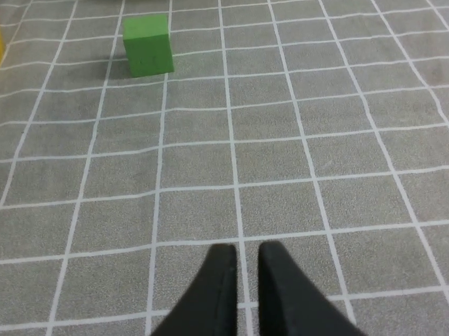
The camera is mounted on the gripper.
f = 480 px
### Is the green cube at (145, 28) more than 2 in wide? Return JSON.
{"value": false}

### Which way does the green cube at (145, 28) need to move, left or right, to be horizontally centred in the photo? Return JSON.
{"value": "right"}

